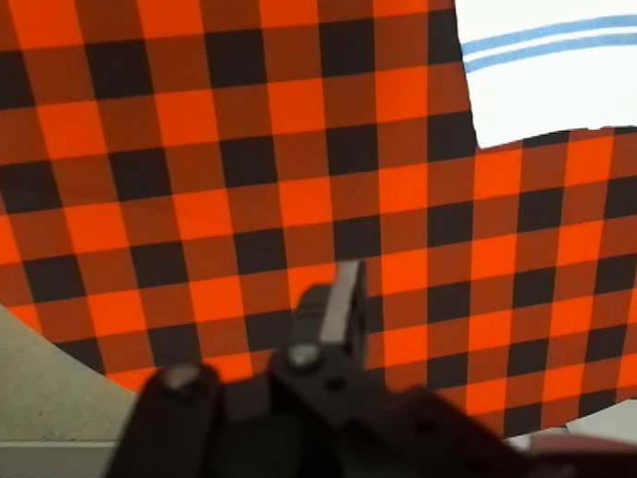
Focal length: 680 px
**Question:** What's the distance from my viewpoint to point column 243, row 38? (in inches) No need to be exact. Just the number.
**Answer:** 19

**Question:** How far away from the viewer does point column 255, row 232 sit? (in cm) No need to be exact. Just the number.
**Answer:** 55

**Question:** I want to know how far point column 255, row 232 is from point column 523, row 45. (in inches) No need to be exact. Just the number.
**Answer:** 10

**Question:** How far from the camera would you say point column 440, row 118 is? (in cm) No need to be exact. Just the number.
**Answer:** 52

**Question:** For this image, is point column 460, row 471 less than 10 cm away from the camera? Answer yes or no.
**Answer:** yes

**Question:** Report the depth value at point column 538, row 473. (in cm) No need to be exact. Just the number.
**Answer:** 8

